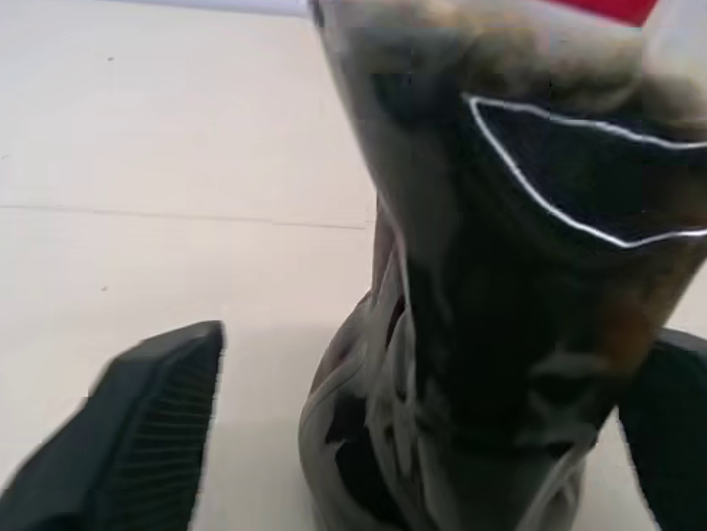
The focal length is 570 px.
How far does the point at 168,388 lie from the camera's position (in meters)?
0.075

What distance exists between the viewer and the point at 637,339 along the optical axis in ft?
0.217

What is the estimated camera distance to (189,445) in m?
0.081

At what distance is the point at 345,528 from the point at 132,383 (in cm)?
4.2

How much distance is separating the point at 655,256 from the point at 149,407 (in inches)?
2.37

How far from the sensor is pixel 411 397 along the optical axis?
0.068 m

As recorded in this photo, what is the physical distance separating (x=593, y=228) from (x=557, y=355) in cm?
1.5

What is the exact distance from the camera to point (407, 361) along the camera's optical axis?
67 mm

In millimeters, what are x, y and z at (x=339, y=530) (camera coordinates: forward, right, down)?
(89, -2, 42)

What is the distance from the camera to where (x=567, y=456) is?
0.241 ft

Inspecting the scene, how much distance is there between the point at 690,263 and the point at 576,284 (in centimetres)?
1.4

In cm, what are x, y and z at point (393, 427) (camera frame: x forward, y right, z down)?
(7.4, 0.5, 2.1)

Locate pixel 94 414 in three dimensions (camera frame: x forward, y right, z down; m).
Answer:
(0.066, -0.030, 0.017)

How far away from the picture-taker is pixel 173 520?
7.4 centimetres

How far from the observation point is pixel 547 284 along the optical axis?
59 mm

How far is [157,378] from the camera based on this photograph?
73 mm

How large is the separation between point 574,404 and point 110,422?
0.055 metres
